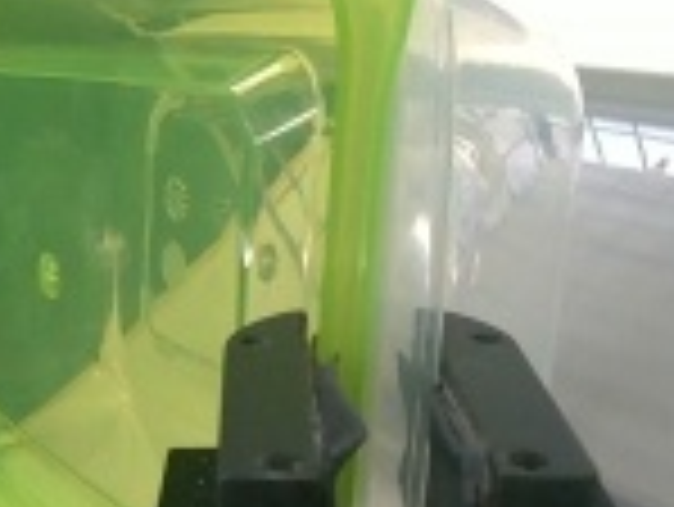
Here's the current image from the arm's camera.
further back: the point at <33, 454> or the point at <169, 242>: The point at <33, 454>.
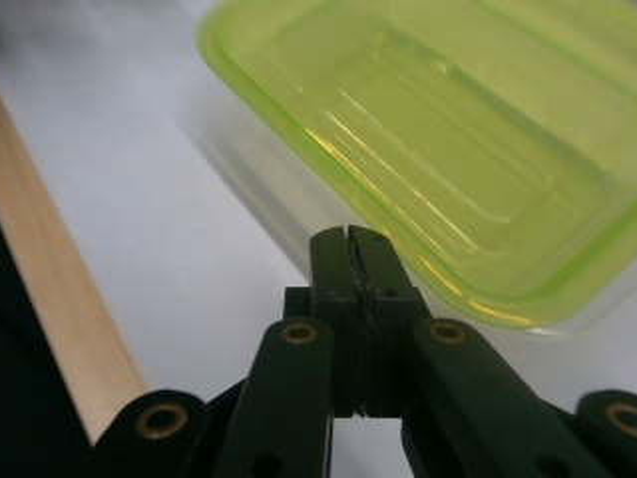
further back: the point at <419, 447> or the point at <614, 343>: The point at <614, 343>.
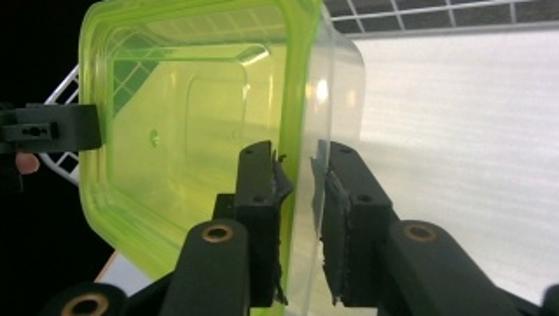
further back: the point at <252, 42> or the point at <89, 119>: The point at <89, 119>.
